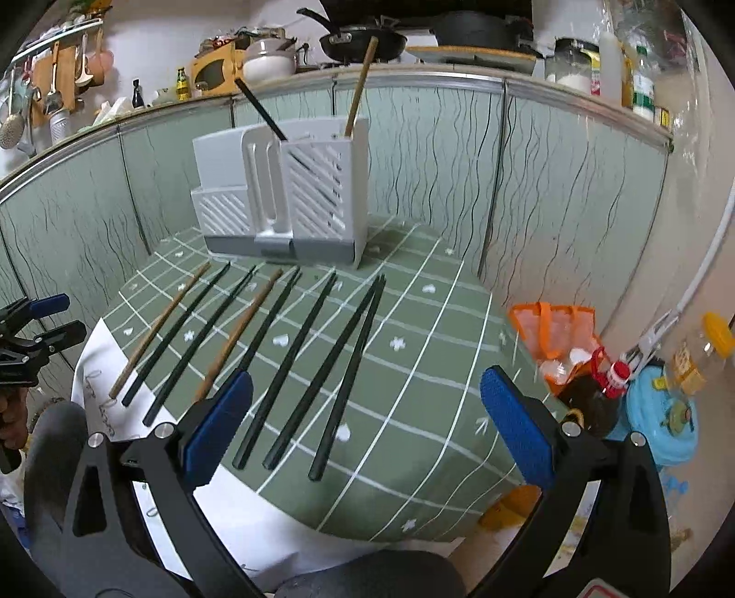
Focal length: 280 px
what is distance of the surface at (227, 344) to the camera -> 9.7 inches
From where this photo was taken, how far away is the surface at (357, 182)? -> 11.9 inches
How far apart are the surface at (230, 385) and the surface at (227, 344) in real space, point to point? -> 6.9 inches
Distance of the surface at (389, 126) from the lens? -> 24.5 inches
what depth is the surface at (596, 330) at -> 24.0 inches
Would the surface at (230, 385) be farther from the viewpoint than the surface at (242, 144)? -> no
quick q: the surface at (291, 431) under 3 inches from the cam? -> no
